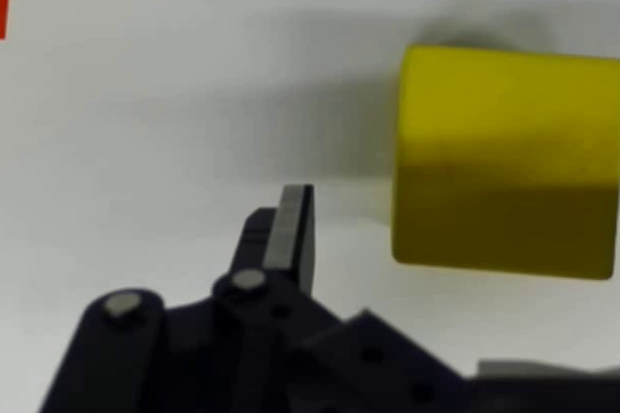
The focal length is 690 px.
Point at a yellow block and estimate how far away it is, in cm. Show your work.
Location: (510, 117)
Edge pixels: (397, 153), (619, 170)
Span in pixels = √((619 − 397)² + (170 − 153)²) = 223 px
Physical span ≈ 5.0 cm
Depth = focal length × physical span ÷ span in pixels = 690 × 5.0 ÷ 223 = 15.5 cm
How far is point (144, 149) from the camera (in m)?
0.207
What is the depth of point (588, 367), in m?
0.205
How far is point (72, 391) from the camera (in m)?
0.087
